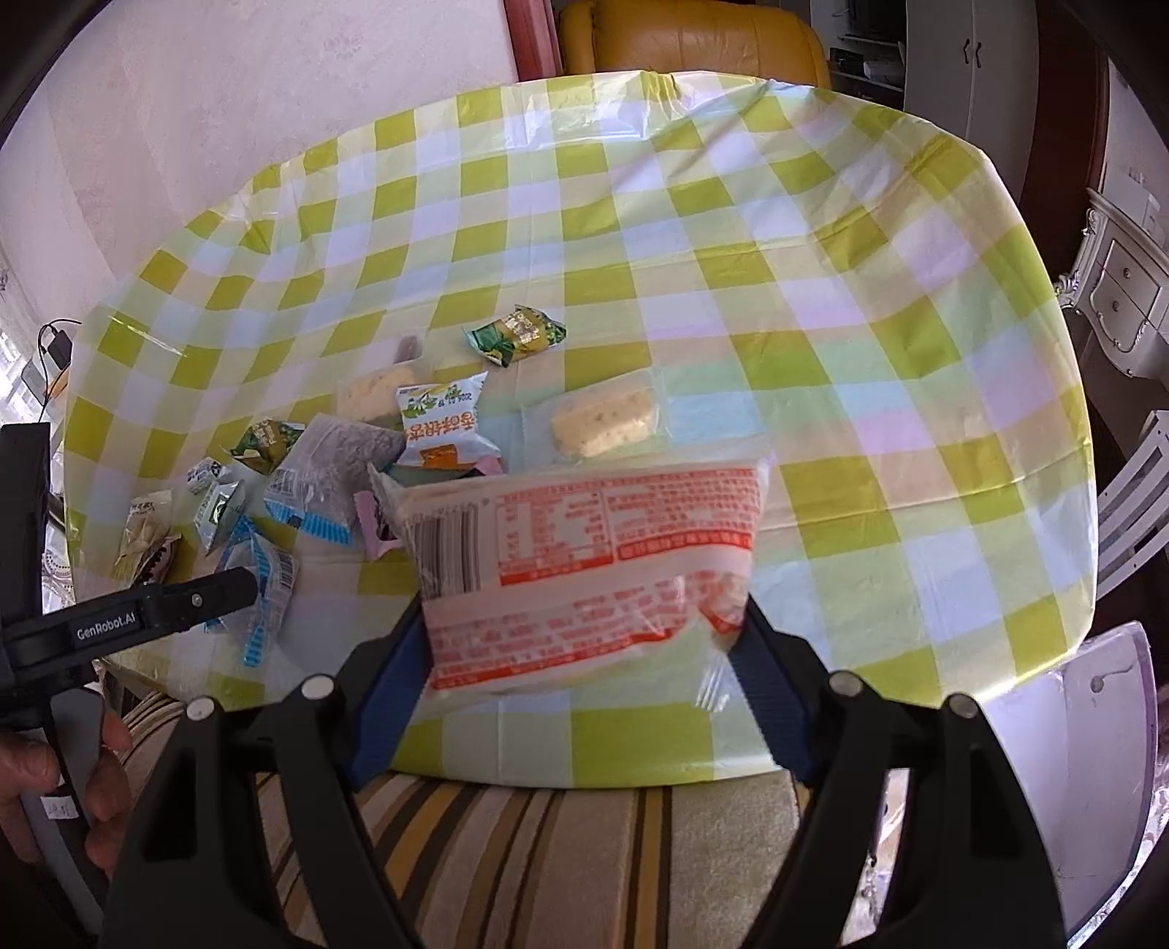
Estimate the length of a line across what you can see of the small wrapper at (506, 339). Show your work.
Physical span ≈ 5.1 cm
Edge pixels: (481, 353), (549, 318)
Span in pixels = √((549 - 481)² + (353 - 318)²) = 76 px
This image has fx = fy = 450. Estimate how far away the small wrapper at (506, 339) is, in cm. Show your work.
Depth = focal length · physical span / span in pixels = 450 · 5.1 / 76 = 30.2 cm
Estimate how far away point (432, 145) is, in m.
0.415
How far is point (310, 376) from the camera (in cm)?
33.4
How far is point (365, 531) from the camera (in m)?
0.206
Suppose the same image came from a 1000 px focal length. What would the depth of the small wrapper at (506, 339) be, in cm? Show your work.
Depth = focal length · physical span / span in pixels = 1000 · 5.1 / 76 = 67.1 cm
